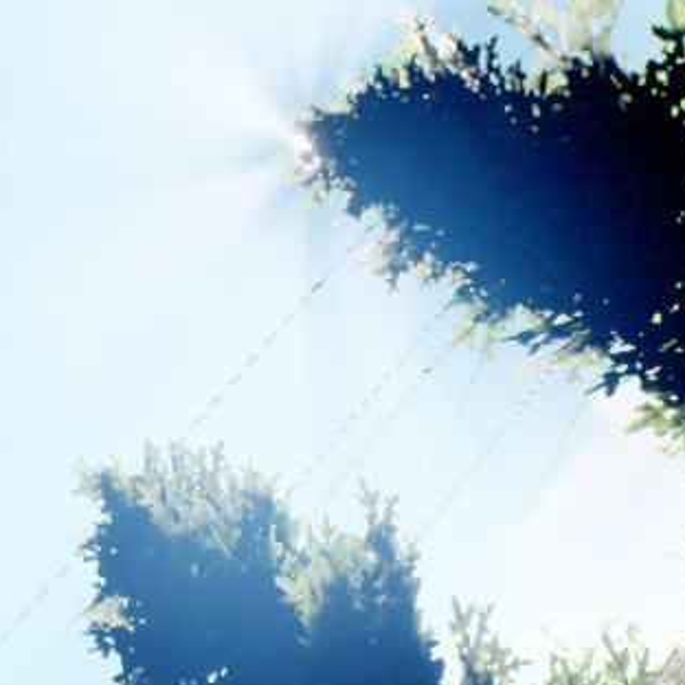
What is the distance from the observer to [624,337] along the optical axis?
7.74 m

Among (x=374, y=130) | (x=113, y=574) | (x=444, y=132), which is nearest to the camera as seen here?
(x=113, y=574)

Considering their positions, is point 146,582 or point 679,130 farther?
point 679,130

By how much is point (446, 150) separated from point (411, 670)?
549 centimetres

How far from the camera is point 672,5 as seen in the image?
684 centimetres

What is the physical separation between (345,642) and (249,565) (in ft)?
4.36

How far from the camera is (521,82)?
8.25 metres

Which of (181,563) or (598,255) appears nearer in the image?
(181,563)

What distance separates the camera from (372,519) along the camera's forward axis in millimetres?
6246

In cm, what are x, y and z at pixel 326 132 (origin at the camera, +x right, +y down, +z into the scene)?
(-30, -279, 965)

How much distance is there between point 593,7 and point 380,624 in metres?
6.57

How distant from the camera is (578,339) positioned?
7.91m

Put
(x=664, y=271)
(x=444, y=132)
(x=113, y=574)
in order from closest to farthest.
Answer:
1. (x=113, y=574)
2. (x=664, y=271)
3. (x=444, y=132)

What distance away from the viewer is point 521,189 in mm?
6942

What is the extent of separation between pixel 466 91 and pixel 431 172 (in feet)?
3.95

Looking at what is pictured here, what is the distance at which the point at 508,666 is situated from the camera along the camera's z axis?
5.28 metres

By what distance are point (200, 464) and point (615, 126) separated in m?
5.04

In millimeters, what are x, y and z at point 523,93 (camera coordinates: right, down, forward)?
(1905, -2717, 8284)

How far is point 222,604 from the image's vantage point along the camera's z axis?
5.58 metres

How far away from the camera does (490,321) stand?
25.5 ft

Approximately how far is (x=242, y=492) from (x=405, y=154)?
4.22 meters

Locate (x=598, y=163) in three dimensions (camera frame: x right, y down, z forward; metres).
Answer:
(2.36, -1.68, 7.25)

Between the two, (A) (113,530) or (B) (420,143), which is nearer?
(A) (113,530)
